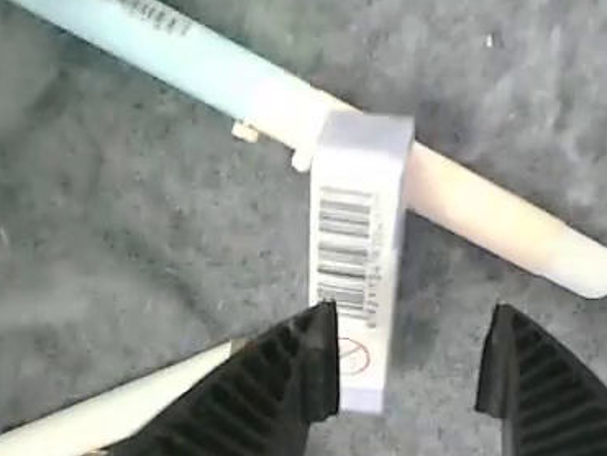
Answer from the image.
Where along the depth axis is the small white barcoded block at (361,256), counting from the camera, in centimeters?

around 13.6 centimeters

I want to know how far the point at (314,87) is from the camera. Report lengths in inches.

around 5.7 inches

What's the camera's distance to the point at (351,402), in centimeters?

around 15.7 centimeters

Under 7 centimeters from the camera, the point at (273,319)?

no

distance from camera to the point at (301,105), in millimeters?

around 139 millimeters

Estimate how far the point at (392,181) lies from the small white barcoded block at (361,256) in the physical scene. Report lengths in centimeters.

around 1.7 centimeters

